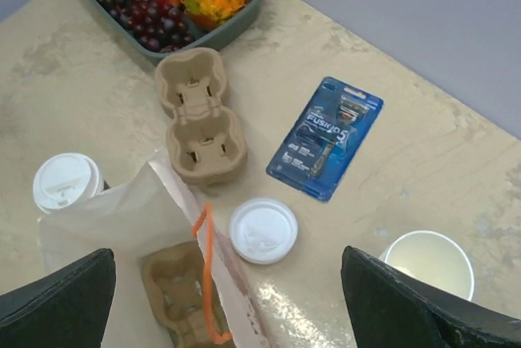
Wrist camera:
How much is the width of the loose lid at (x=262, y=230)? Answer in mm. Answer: It's about 94 mm across.
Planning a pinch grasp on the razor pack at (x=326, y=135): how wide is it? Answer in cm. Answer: Approximately 10.1 cm.
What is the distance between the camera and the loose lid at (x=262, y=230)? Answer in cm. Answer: Looks like 53.8 cm.
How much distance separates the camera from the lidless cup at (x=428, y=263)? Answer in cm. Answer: Maybe 40.7 cm.
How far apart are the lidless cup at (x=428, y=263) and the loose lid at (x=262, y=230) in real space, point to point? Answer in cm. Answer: Straight line: 21.1 cm.
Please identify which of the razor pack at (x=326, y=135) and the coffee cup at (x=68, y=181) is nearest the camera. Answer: It's the coffee cup.
